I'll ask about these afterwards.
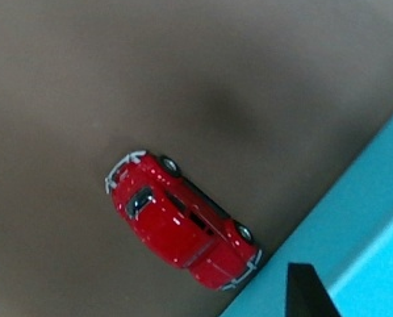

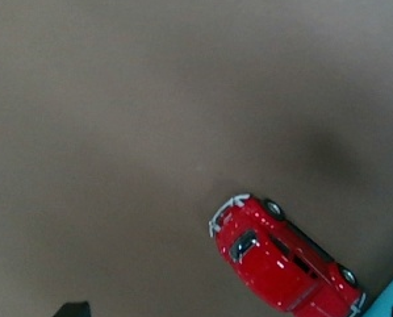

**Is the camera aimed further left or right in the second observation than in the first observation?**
Left

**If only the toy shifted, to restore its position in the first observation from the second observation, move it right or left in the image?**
Left

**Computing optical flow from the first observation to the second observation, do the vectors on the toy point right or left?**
Right

